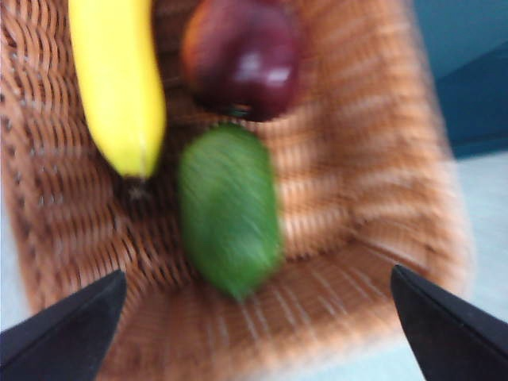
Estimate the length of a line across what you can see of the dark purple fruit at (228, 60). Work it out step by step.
Real size ≈ 5.9 cm
Endpoints: (182, 60), (300, 60)
Size in pixels = 300 - 182 = 118 px
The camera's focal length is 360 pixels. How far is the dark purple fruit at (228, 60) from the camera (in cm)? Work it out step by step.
Depth = focal length * real size / size in pixels = 360 * 5.9 / 118 = 18.0 cm
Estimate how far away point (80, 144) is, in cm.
18.2
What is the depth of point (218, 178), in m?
0.164
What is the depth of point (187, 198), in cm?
17.1
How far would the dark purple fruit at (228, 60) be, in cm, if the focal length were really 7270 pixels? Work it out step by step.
Depth = focal length * real size / size in pixels = 7270 * 5.9 / 118 = 363.5 cm
